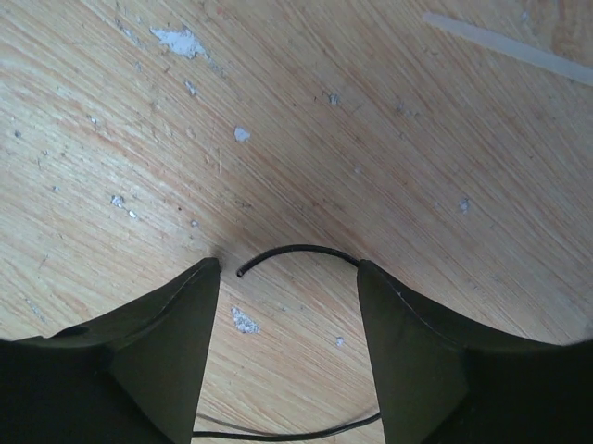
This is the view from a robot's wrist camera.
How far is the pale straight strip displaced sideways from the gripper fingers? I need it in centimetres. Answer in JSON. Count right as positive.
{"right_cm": 6.6}
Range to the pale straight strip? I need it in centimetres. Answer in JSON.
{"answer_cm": 12.0}
